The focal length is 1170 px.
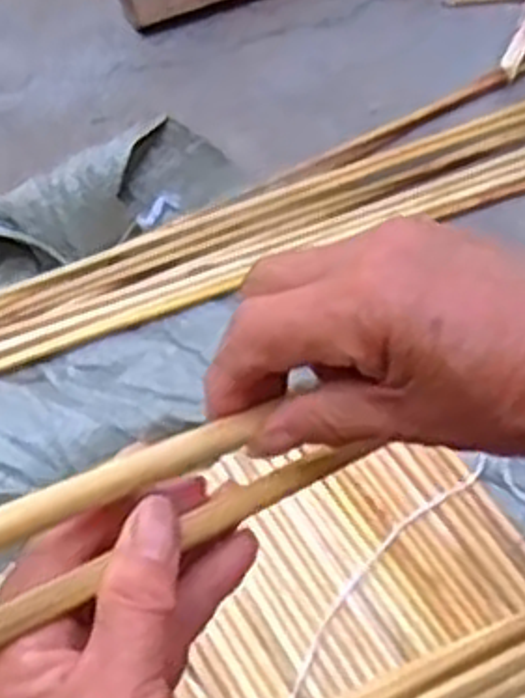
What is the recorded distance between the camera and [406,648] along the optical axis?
612mm

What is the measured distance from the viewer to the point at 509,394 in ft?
1.01

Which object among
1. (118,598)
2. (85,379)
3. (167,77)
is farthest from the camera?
(167,77)

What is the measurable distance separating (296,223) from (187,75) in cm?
15.5

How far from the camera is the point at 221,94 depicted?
808 mm

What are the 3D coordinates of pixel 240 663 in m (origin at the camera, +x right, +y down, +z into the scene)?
(-0.012, 0.156, 0.600)

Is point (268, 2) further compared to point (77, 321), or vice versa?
point (268, 2)

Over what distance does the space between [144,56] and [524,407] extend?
1.878 ft

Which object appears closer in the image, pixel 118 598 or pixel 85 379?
pixel 118 598

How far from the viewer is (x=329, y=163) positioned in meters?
0.77

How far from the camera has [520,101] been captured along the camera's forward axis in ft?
2.61

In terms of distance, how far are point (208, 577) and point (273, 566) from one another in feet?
0.87

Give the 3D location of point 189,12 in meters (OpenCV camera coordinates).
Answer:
(-0.052, -0.245, 0.832)

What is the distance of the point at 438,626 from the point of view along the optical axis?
2.033 ft

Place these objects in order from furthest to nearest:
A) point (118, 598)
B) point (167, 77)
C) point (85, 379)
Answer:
point (167, 77) → point (85, 379) → point (118, 598)

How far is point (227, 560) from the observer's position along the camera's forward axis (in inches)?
14.35

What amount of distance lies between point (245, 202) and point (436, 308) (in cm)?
43.3

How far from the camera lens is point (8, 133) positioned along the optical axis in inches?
30.57

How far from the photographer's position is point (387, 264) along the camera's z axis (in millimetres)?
316

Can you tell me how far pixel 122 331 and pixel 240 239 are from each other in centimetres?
9.4

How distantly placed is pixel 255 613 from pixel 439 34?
45.8cm

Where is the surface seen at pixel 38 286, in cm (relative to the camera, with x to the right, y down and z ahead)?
(-13.4, -3.7, 69.2)

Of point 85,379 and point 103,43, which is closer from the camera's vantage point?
point 85,379
